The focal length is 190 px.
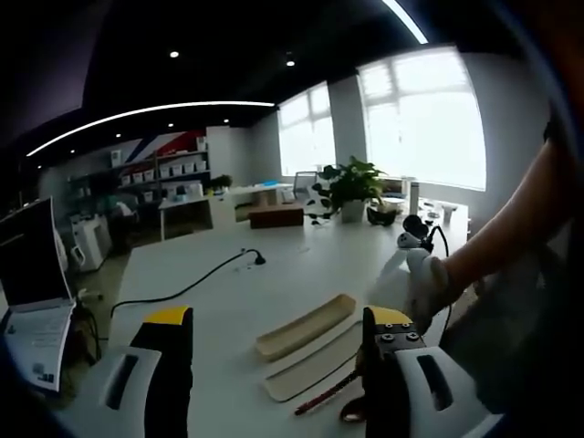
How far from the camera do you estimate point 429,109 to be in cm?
155.3

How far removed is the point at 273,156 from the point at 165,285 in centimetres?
486.7

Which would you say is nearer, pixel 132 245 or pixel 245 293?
pixel 245 293

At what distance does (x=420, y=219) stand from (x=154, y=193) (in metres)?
6.004

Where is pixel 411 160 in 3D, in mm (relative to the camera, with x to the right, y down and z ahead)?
(1654, -785, 2008)

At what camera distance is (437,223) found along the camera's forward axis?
0.876 metres

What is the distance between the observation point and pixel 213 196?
301.2 centimetres

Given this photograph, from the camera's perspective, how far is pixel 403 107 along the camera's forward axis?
184.7cm

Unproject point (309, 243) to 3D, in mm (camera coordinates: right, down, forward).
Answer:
(110, 95, 817)

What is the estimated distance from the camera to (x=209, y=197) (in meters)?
2.980

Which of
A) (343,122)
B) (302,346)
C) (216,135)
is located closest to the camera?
(302,346)

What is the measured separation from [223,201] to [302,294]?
2831mm

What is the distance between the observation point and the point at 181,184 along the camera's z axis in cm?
509.7

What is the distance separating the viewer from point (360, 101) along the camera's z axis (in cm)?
233.7

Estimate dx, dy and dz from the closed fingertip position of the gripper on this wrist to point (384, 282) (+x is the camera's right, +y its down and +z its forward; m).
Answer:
(0.095, 0.006, 0.030)

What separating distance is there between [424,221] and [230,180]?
3241 mm

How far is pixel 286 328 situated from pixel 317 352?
0.082 metres

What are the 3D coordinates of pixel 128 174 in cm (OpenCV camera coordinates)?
(-465.5, -138.1, 426.3)

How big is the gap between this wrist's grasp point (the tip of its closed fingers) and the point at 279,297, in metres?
0.383

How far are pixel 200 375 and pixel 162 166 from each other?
19.692 ft

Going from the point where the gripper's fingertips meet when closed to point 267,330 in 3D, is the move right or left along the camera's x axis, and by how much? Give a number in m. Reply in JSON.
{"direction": "left", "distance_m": 0.032}

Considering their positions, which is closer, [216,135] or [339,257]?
[339,257]

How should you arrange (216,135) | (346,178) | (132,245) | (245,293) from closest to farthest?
(245,293)
(346,178)
(132,245)
(216,135)

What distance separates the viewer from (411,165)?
2032mm

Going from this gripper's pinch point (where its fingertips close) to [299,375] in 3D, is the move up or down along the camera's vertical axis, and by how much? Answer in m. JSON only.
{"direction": "down", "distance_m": 0.208}

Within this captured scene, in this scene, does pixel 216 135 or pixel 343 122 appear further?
pixel 216 135

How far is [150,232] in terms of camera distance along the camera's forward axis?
4160mm
